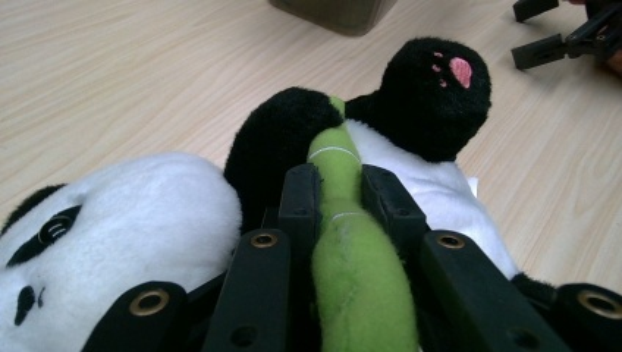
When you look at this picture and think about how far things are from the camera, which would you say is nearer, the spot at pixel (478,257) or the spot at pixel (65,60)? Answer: The spot at pixel (478,257).
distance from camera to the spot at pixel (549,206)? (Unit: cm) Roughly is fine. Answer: 24cm.
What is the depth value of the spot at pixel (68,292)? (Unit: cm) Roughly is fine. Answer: 7cm.
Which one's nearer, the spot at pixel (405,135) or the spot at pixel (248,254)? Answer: The spot at pixel (248,254).
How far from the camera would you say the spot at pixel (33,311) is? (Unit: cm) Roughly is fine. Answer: 7cm.
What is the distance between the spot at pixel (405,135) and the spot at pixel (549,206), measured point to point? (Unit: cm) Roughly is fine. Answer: 18cm.
